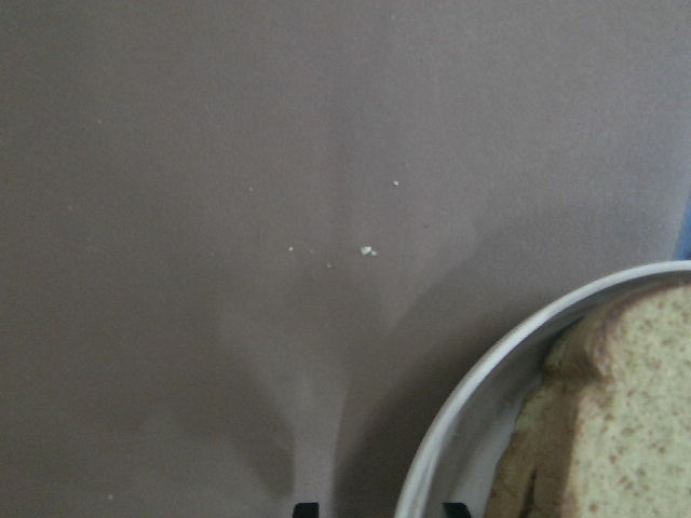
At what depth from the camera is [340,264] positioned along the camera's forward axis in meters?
0.16

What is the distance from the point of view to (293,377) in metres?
0.16

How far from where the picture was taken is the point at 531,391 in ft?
0.54

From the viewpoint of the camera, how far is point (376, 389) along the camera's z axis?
0.17m

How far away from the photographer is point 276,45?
0.500ft

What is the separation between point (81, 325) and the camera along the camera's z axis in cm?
14.7

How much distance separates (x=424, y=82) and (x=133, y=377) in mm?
130

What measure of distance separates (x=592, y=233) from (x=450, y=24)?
3.49 inches

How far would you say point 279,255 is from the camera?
0.516 feet

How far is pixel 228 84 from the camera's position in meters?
0.15

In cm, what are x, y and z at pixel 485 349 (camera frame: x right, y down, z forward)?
(4.9, 3.0, 17.5)

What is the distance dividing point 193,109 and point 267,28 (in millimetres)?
33

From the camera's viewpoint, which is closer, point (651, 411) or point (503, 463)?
point (651, 411)

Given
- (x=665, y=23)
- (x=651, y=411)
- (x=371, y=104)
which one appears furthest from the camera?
(x=665, y=23)

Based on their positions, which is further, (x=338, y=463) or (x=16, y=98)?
(x=338, y=463)

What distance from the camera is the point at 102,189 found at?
145 mm

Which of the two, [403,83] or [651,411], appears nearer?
[651,411]

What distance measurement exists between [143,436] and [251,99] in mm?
108

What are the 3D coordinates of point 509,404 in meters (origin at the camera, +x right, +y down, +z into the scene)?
(0.053, 0.047, 0.164)

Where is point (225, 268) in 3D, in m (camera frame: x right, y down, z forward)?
(-0.037, 0.002, 0.154)

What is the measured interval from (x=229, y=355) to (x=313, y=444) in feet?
0.13

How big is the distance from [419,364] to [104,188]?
0.371 feet

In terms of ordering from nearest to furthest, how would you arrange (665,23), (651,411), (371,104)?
(651,411), (371,104), (665,23)
